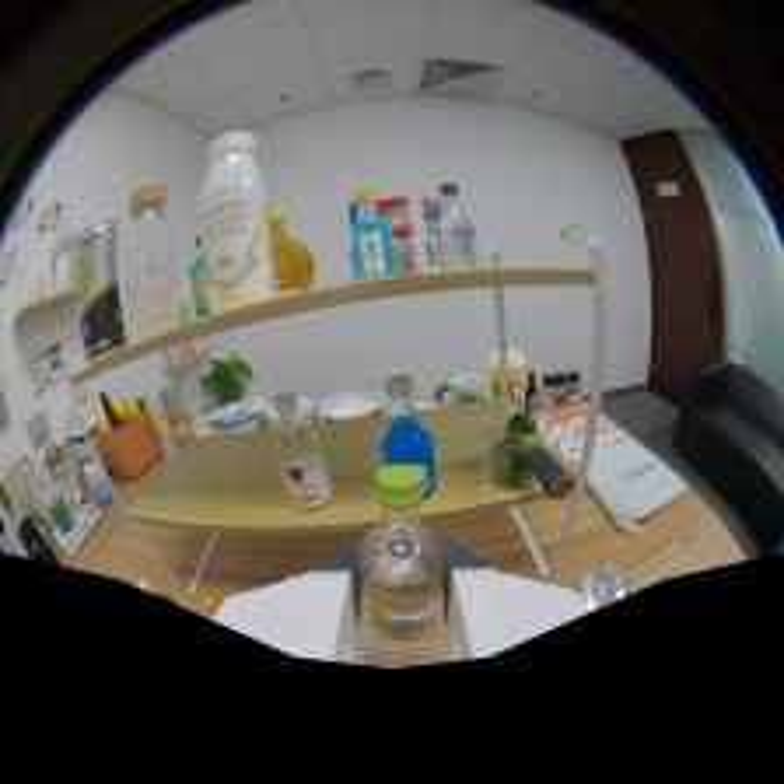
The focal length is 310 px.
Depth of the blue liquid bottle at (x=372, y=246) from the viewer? 10.2 in
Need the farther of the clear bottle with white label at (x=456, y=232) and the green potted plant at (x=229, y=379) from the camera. the green potted plant
